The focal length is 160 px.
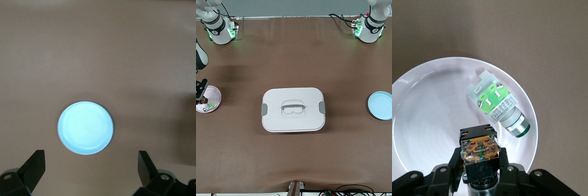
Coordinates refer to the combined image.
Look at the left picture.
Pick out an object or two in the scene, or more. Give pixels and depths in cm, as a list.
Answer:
- blue plate (85, 128): 54.7 cm

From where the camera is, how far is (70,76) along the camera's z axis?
1.757 feet

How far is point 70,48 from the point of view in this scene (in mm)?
526

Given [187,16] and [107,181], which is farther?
[107,181]

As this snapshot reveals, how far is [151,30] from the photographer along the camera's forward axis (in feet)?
1.655

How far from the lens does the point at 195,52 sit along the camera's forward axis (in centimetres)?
50.4

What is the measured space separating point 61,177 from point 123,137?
0.894 ft

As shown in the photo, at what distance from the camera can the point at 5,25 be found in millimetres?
529

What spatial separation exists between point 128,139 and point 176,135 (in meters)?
0.164

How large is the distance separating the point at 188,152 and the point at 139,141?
0.578ft

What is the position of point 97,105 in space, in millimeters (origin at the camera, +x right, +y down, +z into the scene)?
(0, 24, 527)

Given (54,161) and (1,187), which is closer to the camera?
(1,187)

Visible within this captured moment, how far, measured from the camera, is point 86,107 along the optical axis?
0.538 m

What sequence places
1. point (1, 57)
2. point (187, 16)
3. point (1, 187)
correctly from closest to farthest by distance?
point (1, 187) → point (187, 16) → point (1, 57)

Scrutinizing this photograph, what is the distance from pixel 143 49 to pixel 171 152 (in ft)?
1.205

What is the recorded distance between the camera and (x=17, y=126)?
56.4 cm

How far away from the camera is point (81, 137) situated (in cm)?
55.1

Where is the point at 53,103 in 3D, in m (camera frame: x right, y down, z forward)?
(-0.154, 0.018, 0.548)
